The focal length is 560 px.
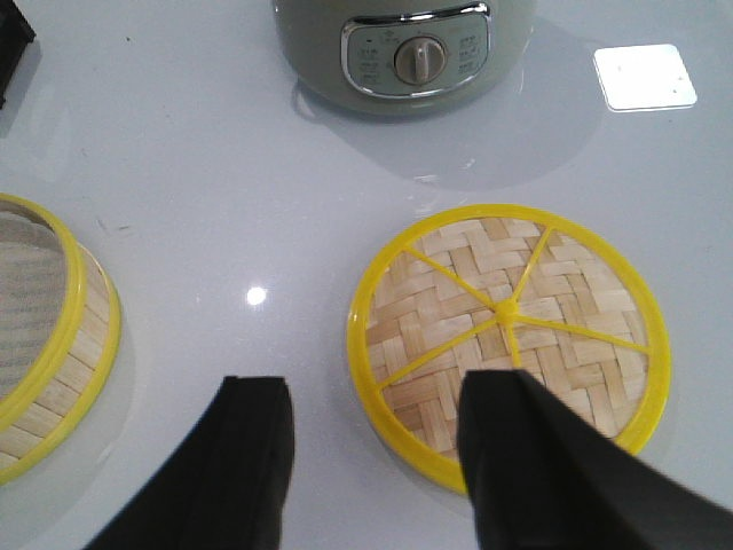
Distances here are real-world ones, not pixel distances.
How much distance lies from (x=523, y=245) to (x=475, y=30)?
0.172 metres

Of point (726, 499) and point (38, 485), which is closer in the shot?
point (726, 499)

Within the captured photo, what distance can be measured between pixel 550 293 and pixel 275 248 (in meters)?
0.220

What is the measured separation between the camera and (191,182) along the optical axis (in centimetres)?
51.5

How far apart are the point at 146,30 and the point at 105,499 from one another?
496 mm

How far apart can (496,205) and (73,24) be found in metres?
0.532

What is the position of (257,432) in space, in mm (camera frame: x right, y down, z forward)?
(-17, 28, 91)

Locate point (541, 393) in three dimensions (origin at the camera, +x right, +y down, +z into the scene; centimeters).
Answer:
(3.1, 2.3, 10.0)

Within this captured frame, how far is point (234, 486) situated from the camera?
0.259 ft

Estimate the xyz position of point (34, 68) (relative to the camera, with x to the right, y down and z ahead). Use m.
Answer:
(-0.355, -0.210, 0.617)

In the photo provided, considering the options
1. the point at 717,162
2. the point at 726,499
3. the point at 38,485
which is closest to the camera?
the point at 726,499

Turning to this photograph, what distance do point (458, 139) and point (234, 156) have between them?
8.23 inches

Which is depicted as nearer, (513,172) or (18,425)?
(18,425)

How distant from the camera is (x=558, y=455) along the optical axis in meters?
0.084

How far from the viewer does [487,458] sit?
0.088 meters

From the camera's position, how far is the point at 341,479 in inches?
14.59

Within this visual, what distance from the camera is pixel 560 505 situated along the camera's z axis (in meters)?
0.077

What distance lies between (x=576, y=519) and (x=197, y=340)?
38.9 cm

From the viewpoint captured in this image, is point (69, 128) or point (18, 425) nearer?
point (18, 425)

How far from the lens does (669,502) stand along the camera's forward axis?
2.74 inches

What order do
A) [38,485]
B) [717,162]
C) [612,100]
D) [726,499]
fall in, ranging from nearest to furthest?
[726,499]
[38,485]
[717,162]
[612,100]

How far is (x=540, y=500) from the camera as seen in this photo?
0.078 meters

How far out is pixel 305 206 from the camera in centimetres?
49.1
